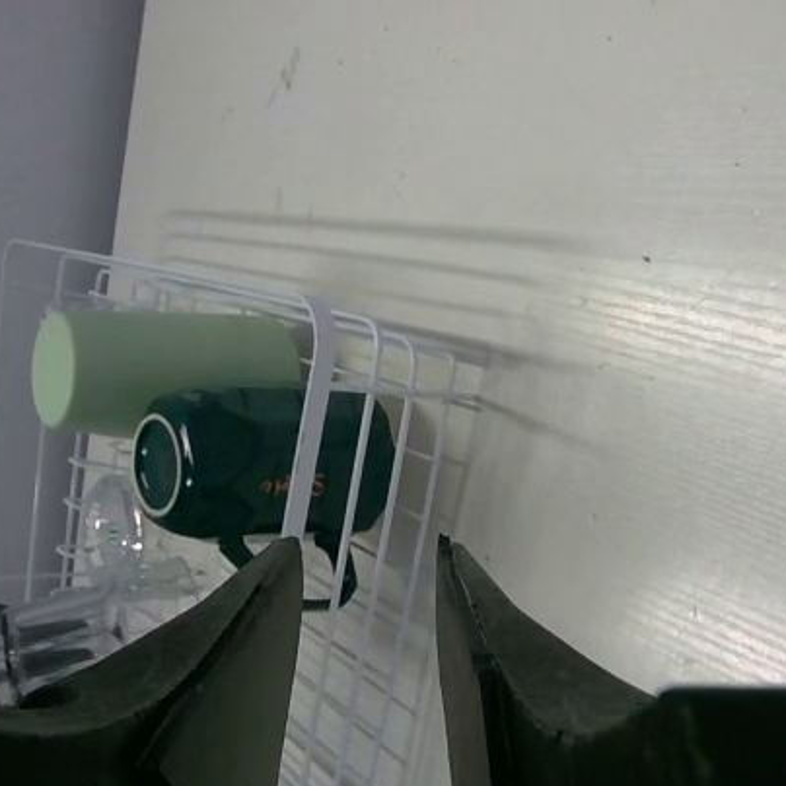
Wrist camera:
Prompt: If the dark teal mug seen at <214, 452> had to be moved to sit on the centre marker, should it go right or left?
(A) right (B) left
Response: (A)

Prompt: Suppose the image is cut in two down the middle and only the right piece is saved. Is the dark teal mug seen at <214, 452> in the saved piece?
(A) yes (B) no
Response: (B)

